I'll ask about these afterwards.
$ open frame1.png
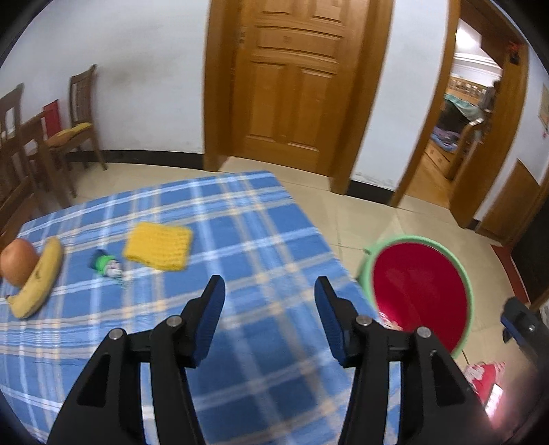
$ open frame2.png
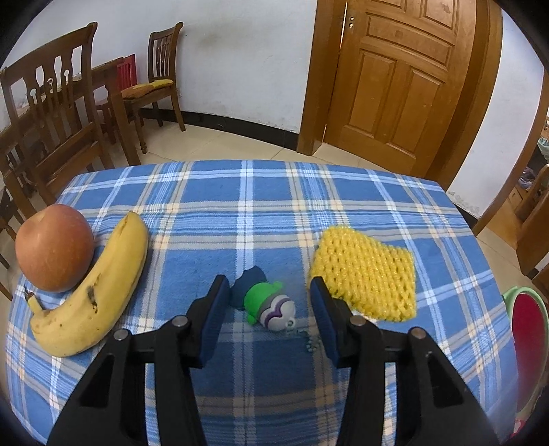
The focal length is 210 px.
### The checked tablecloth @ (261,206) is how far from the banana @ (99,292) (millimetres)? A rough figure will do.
I'd say 143 mm.

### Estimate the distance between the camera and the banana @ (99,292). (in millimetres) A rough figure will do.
About 88 mm from the camera.

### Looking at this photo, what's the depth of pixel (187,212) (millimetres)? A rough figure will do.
It's roughly 172 mm from the lens.

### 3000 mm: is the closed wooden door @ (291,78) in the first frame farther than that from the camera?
no

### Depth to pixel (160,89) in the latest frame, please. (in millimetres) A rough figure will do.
1085 mm.

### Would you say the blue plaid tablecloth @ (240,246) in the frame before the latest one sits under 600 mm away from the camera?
yes

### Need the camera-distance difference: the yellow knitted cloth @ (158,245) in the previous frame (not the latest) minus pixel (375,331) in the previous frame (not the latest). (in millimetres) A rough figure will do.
by 151 mm

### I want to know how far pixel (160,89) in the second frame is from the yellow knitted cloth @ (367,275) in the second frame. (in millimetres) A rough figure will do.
Roughly 1617 mm.

